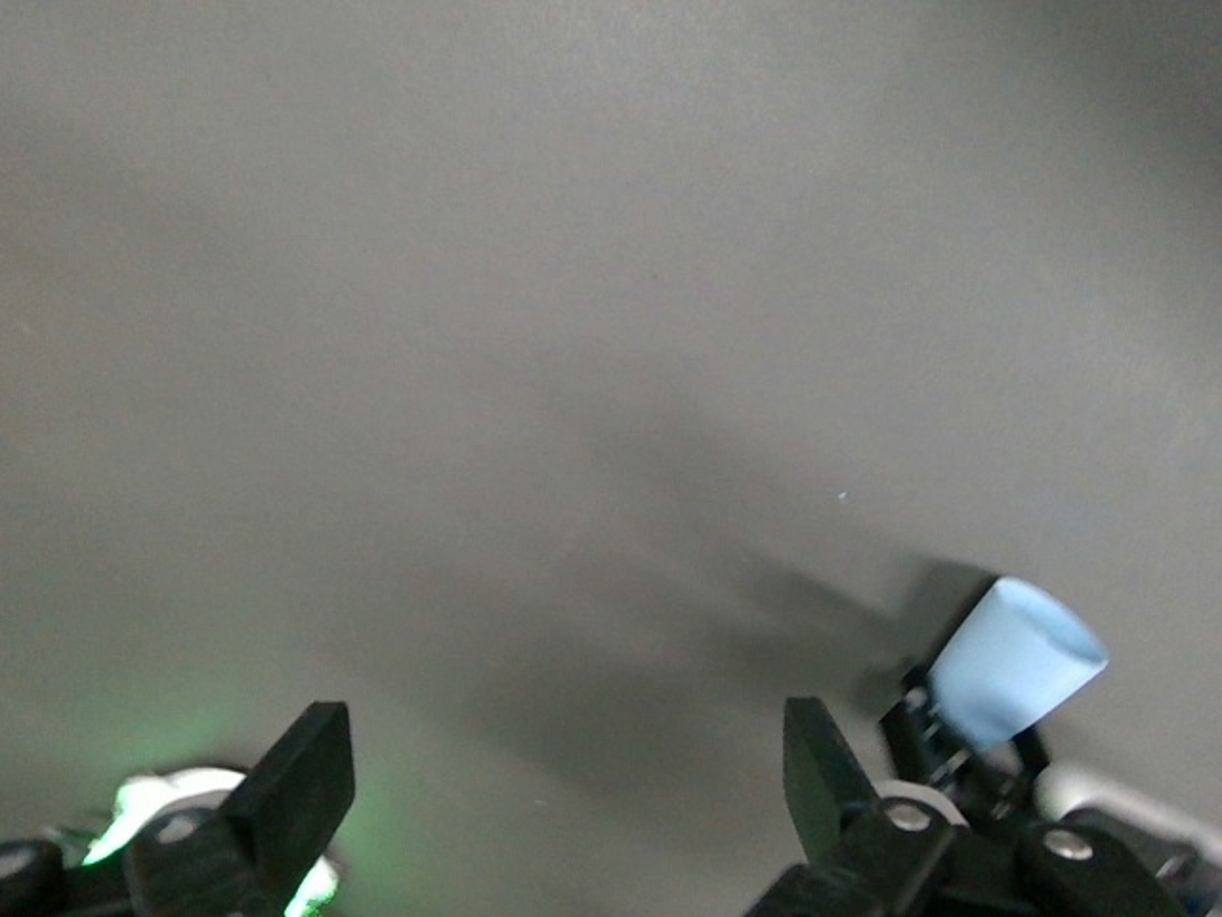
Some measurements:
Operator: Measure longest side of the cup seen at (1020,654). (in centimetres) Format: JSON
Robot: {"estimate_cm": 10.8}
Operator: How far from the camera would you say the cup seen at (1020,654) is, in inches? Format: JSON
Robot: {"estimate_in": 17.2}
